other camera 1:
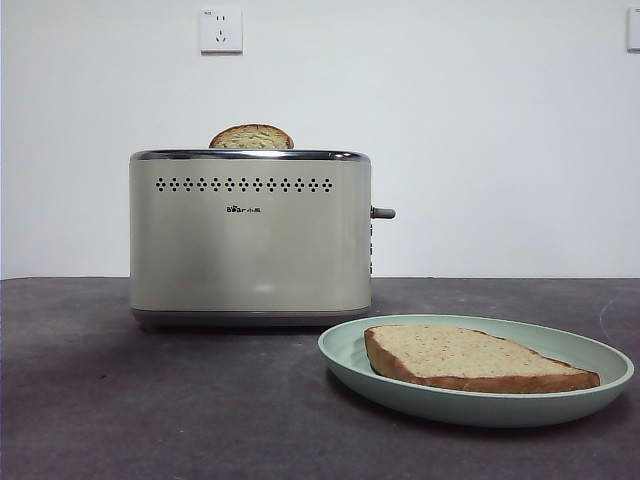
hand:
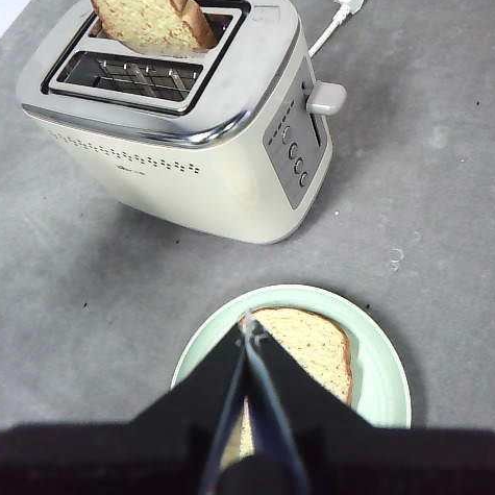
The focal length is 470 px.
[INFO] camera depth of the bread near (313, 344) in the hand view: 39.9 centimeters.
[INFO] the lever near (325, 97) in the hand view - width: 2.8 centimeters.
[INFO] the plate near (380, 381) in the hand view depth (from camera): 38.5 centimeters.
